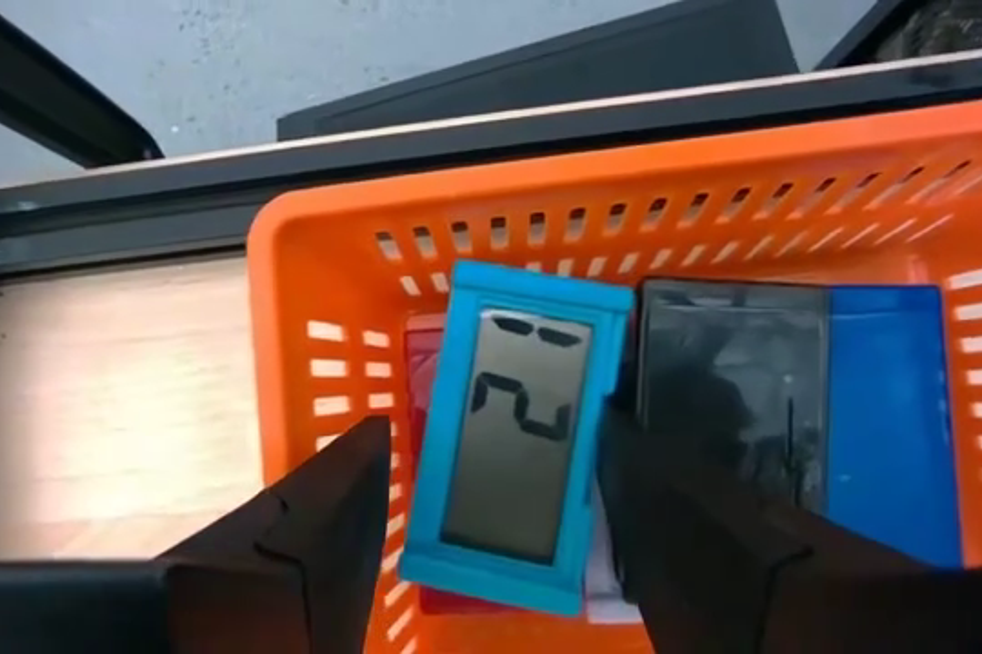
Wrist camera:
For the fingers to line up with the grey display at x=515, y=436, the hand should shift 0.4 cm right.
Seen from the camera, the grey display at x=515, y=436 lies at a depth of 10.7 cm.
